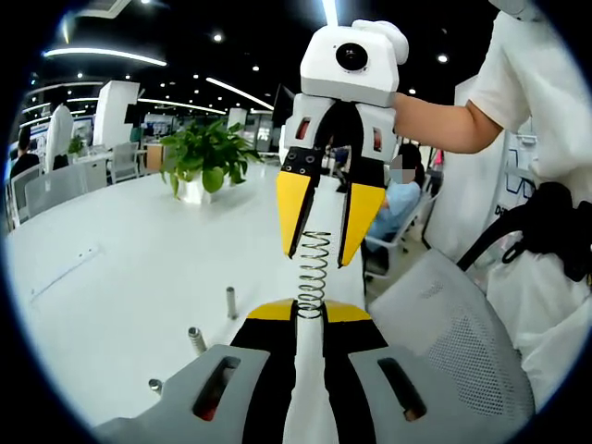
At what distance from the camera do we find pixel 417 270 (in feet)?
0.849

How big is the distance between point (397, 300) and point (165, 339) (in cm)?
35.1

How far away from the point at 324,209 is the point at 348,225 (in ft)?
2.318

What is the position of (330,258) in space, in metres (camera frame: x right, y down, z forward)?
(0.063, 0.102, 0.460)

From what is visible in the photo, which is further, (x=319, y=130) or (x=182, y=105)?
(x=182, y=105)

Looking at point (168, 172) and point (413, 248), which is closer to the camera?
point (168, 172)

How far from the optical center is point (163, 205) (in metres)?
0.550

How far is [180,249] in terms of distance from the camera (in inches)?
14.45

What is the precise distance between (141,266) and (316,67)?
1.383 feet

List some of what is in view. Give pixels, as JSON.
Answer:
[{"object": "grey mesh chair", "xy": [444, 343]}, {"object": "spring", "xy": [314, 272]}]

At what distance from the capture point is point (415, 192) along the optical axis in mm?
1036

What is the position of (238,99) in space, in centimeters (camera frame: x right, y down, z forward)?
(-208.9, -368.5, 514.2)

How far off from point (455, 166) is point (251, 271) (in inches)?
116.81

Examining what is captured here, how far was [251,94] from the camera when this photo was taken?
5003 millimetres

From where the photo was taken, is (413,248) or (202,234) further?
(413,248)

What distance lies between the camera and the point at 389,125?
0.413 feet

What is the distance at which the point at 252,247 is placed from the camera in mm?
445

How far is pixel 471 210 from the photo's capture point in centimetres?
177.1
